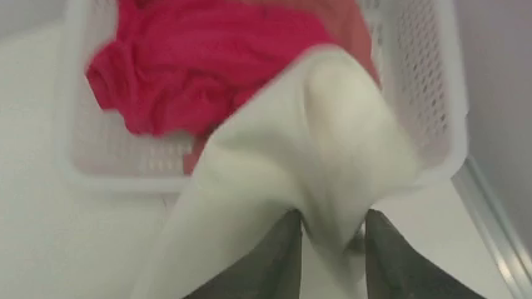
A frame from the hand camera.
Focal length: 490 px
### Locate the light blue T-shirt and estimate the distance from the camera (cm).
I can't spot any light blue T-shirt.

### Point to a white lattice basket.
(422, 9)

